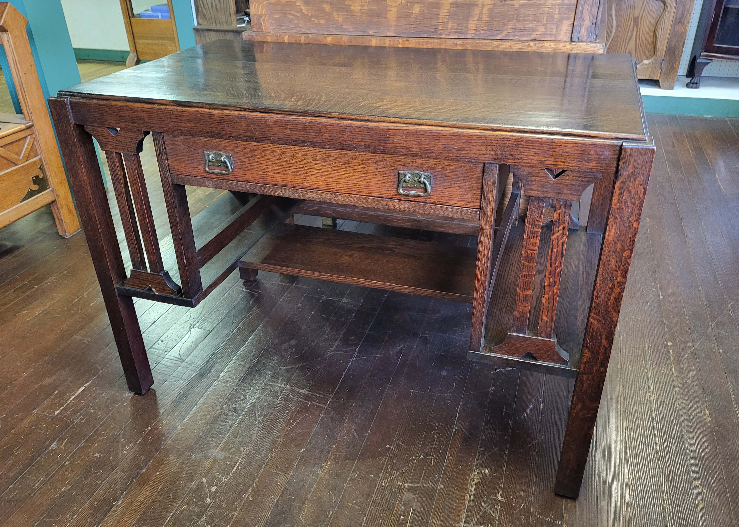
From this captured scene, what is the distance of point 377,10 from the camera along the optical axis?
1773 mm

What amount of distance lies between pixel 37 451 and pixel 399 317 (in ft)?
3.64

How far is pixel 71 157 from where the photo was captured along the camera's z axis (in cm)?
135

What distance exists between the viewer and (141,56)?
548 centimetres

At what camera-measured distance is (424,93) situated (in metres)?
1.25

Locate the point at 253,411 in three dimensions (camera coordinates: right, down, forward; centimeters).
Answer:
(-32, 40, 160)

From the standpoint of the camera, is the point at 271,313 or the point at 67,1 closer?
the point at 271,313

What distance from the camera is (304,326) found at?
76.8 inches

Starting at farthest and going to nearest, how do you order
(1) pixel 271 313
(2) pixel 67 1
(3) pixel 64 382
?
(2) pixel 67 1 → (1) pixel 271 313 → (3) pixel 64 382

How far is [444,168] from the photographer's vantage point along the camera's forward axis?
1.13m

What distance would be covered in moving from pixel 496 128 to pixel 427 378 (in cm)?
89

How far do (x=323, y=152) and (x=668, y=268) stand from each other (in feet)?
5.39

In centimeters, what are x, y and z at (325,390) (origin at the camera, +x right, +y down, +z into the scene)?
(-12, 36, 168)

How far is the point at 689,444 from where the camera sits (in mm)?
1492

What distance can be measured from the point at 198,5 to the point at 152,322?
2.10 m

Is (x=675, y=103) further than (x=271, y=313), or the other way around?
(x=675, y=103)

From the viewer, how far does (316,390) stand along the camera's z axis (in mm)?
1676

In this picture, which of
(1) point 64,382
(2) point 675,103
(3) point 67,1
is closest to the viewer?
(1) point 64,382

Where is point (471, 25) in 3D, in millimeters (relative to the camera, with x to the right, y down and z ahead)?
(295, -687, 1704)

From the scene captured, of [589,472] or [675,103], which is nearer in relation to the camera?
[589,472]

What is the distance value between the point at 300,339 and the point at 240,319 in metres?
0.25

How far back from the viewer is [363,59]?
1.59m

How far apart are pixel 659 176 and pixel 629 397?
6.06 feet
